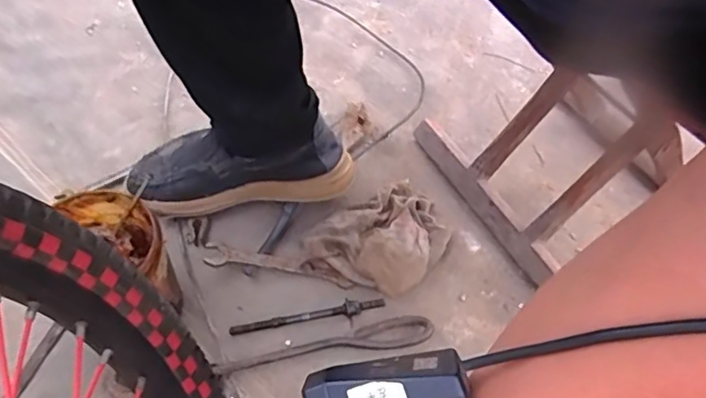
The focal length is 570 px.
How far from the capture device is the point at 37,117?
2.725 ft

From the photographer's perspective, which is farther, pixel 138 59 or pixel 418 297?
pixel 138 59

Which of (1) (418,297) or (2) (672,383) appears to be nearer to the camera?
(2) (672,383)

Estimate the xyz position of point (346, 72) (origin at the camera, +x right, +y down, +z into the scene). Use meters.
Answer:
(-0.008, -0.184, 0.871)

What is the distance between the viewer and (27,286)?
337 millimetres

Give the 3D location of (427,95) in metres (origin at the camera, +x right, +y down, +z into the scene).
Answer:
(0.107, -0.143, 0.822)

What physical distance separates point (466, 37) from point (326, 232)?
0.45 metres

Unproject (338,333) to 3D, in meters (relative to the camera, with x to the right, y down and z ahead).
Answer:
(-0.015, 0.145, 0.610)

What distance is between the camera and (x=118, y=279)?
1.273 feet

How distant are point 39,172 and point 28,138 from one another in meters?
0.08

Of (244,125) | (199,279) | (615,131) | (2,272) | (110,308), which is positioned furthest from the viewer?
(615,131)

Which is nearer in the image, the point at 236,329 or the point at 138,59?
the point at 236,329

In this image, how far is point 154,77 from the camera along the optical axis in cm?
87.5

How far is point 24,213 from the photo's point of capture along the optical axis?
330 millimetres

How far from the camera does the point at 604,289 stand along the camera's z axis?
220 mm

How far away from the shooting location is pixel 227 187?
685mm

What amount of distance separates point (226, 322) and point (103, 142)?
1.101 ft

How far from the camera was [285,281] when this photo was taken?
25.27 inches

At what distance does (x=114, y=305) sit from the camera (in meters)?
0.39

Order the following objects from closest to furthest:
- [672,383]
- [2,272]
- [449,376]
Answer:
[672,383]
[449,376]
[2,272]

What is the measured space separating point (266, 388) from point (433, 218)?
26.6cm

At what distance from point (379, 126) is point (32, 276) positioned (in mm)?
525

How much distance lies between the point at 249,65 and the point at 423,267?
280 millimetres
